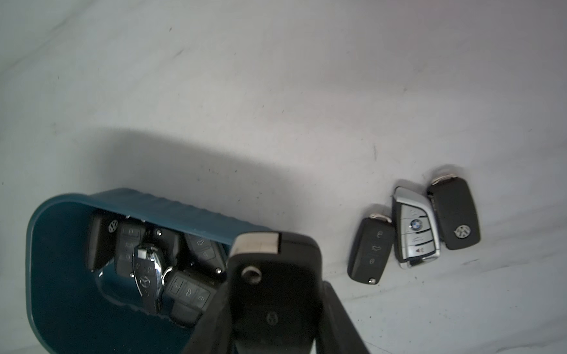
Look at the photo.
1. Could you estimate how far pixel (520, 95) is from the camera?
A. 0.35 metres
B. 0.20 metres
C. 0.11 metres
B. 0.20 metres
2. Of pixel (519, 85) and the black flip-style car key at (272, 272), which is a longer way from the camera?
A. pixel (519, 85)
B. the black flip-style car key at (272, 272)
A. pixel (519, 85)
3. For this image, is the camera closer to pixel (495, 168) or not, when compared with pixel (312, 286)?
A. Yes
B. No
B. No
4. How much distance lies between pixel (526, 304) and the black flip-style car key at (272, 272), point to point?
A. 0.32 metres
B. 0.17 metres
A. 0.32 metres
